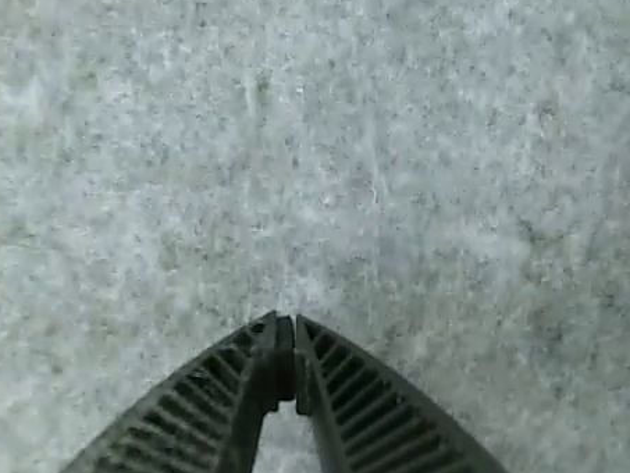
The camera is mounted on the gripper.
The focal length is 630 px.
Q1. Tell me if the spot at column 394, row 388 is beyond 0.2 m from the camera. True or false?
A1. false

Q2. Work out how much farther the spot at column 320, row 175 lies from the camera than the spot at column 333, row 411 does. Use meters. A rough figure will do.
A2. 0.04 m

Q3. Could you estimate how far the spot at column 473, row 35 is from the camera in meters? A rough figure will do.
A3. 0.14 m

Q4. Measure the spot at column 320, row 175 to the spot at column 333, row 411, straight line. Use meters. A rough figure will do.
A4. 0.06 m

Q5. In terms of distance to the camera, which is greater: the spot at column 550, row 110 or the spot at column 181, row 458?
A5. the spot at column 550, row 110

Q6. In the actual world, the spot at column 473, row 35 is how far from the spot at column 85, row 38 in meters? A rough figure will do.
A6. 0.09 m

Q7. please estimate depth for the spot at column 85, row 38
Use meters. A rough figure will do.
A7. 0.15 m

